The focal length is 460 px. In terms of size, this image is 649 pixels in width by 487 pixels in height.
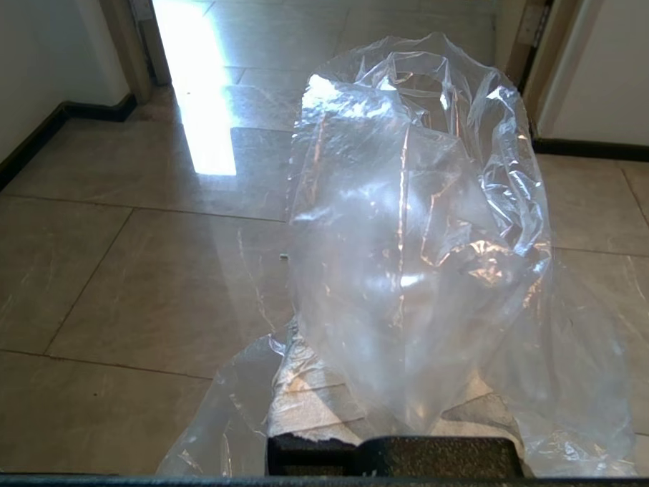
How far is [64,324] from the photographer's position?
0.906 meters

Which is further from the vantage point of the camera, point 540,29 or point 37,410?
point 540,29

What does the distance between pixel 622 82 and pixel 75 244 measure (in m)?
1.356

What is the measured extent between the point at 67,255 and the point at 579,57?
1.272m

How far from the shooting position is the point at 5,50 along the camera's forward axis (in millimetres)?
1154

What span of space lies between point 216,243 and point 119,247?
218 millimetres

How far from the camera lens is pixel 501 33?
155.4 cm

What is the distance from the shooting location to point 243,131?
1364 mm

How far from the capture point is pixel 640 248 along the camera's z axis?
104.6 centimetres

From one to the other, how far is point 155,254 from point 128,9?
2.521 ft

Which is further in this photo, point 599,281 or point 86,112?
point 86,112

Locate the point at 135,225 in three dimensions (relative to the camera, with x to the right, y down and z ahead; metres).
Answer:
(-0.444, -0.041, 1.090)

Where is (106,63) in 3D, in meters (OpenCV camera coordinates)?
(-0.614, -0.505, 1.303)

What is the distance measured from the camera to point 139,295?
95.2cm

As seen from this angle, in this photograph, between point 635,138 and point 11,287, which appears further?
point 635,138

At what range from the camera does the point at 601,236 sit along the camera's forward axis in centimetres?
106.8

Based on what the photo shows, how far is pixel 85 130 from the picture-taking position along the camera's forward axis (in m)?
1.364
